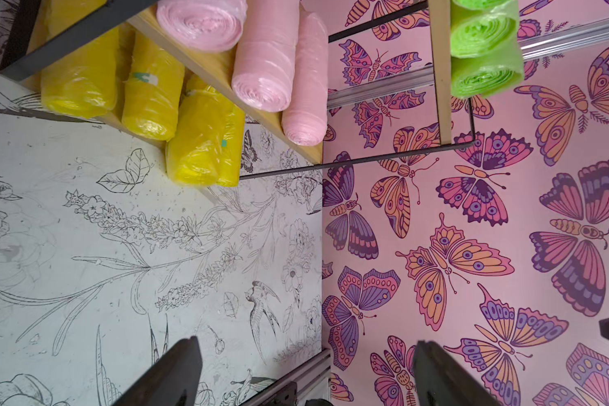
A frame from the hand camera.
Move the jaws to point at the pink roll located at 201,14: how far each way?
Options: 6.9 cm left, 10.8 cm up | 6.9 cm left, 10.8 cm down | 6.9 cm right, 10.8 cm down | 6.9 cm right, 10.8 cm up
6.9 cm left, 10.8 cm up
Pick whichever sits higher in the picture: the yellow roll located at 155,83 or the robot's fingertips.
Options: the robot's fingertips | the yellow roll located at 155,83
the yellow roll located at 155,83
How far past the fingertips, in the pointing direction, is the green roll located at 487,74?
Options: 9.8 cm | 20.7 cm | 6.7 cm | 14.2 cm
20.7 cm
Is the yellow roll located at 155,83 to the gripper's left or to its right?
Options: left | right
left
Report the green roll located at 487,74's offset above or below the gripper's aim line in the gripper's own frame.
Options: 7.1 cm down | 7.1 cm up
7.1 cm up
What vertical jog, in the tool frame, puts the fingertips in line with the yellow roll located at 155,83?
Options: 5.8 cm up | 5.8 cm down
5.8 cm up
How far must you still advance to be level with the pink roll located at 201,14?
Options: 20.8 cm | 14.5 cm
14.5 cm
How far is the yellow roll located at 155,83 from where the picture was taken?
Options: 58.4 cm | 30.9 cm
30.9 cm
